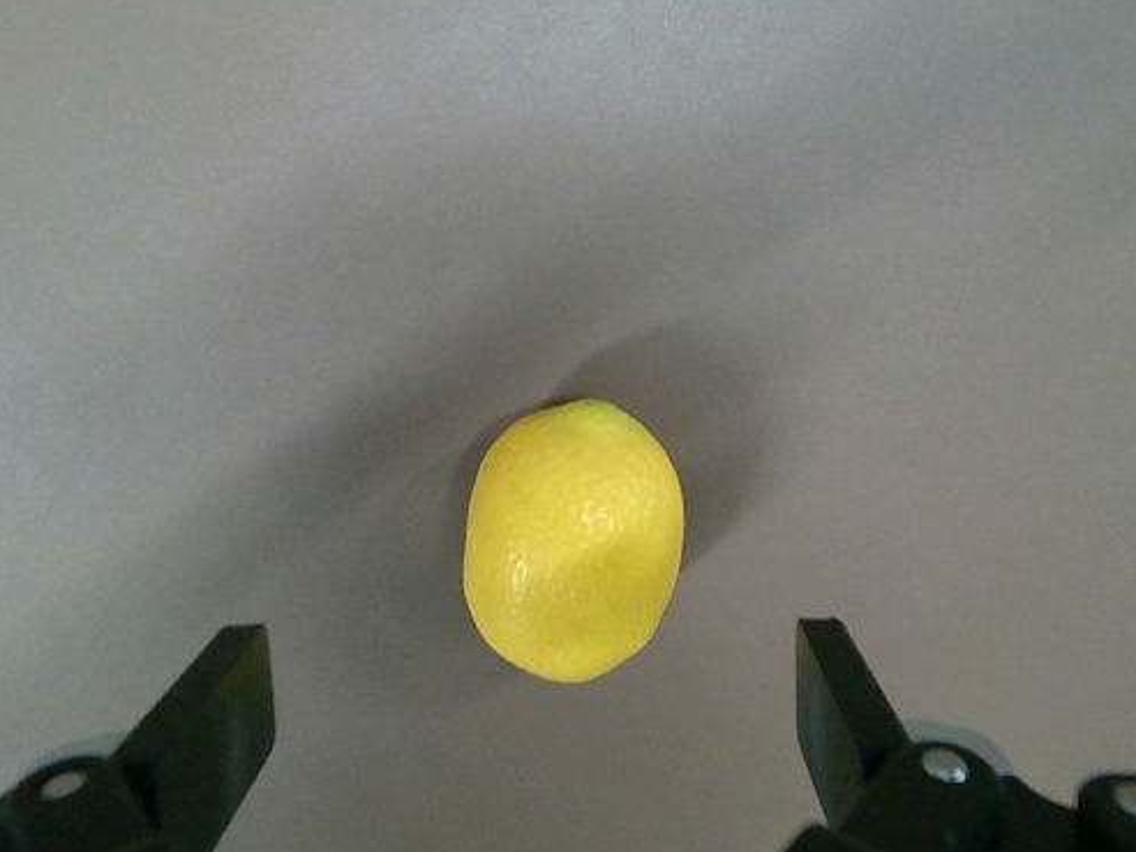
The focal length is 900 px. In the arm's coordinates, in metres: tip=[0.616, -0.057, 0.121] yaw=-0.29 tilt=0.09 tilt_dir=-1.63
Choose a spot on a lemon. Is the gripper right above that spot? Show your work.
Lemon: at (576, 522)
Going straight down, the gripper lands at: (545, 469)
Offset right in the picture: about 0.009 m
Offset up in the picture: about -0.011 m
Picture right, in the arm's axes = (cos(yaw), sin(yaw)) = (cos(-0.29), sin(-0.29)) = (0.958, -0.286)
Picture up, in the arm's axes = (-sin(yaw), cos(yaw)) = (0.286, 0.958)
Move = offset right * picture right + offset up * picture up = 0.009 * (0.958, -0.286) + (-0.011) * (0.286, 0.958) = (0.005, -0.013) m
Goal = tip + move = (0.616, -0.057) + (0.005, -0.013) = (0.621, -0.070) m
Length of the move = sqrt(0.005^2 + (-0.013)^2) = 0.014 m
Lined up (within 0.02 m)? 0.014 < 0.02, so yes
